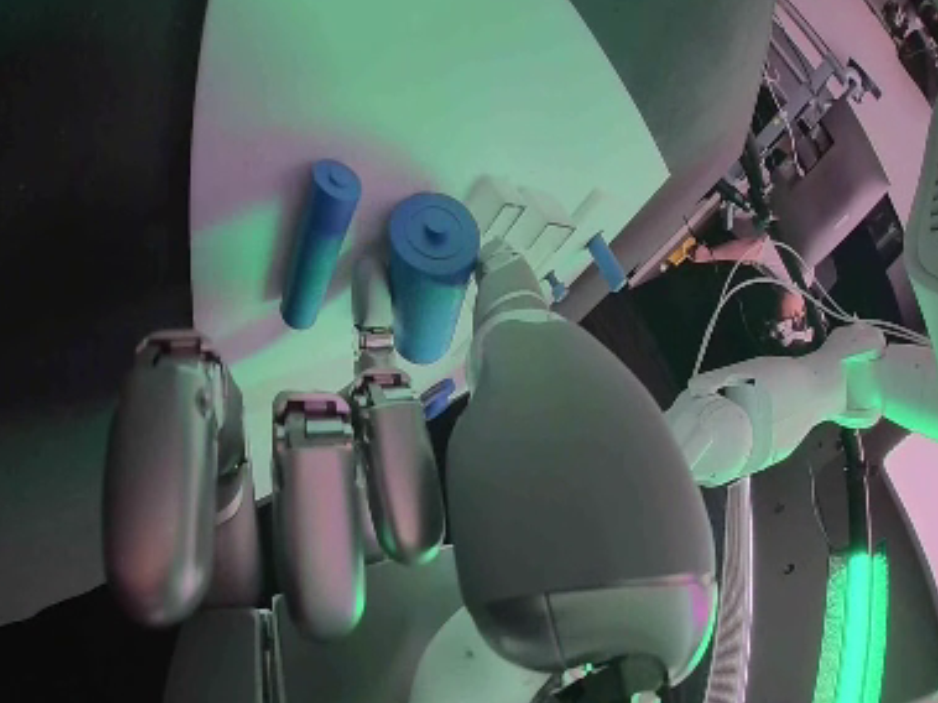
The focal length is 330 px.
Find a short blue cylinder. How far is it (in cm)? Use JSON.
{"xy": [332, 196], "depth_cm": 7.9}
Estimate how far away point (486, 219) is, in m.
0.139
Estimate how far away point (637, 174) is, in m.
0.229
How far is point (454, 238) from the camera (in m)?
0.118
